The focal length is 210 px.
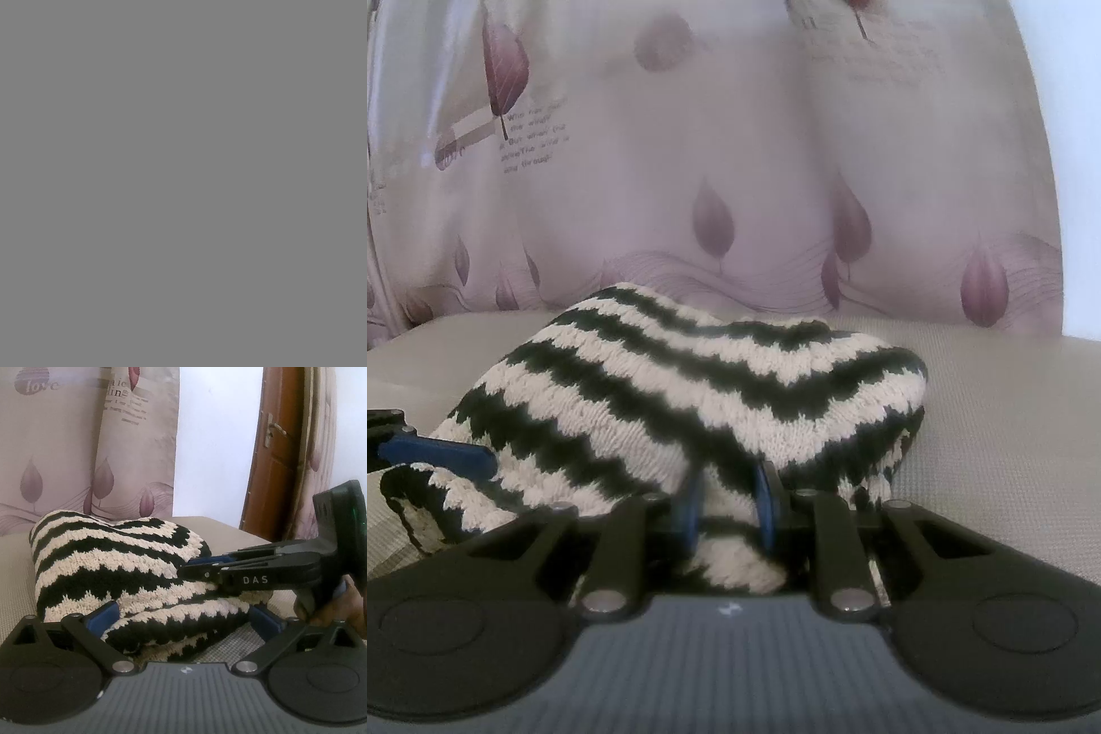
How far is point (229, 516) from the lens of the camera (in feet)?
2.708

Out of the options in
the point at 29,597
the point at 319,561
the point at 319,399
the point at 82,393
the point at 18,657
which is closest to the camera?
the point at 18,657

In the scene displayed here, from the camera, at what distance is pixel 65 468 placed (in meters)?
0.367

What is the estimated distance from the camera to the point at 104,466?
1.304ft

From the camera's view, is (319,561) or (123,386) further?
(123,386)

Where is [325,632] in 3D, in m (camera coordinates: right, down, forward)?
(0.062, 0.035, 0.072)

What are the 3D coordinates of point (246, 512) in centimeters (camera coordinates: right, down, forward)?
(27.7, -16.9, 89.5)

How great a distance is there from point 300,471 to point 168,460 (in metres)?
0.857

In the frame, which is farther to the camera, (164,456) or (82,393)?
(164,456)

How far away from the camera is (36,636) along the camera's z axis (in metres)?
0.068

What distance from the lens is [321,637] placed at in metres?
0.071

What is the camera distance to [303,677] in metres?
0.048

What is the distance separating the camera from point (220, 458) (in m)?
0.671

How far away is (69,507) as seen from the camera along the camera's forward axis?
0.409 m

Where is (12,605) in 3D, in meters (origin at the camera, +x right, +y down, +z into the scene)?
(-0.196, 0.062, 0.177)

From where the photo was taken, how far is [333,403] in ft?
2.736

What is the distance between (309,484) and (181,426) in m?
0.833

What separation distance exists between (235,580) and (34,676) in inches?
6.32

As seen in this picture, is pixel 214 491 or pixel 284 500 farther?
pixel 284 500

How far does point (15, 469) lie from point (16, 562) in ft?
0.632

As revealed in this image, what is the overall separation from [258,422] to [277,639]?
0.899 meters

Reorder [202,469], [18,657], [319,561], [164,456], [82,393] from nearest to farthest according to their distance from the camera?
[18,657] → [319,561] → [82,393] → [164,456] → [202,469]

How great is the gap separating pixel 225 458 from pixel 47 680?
758 millimetres
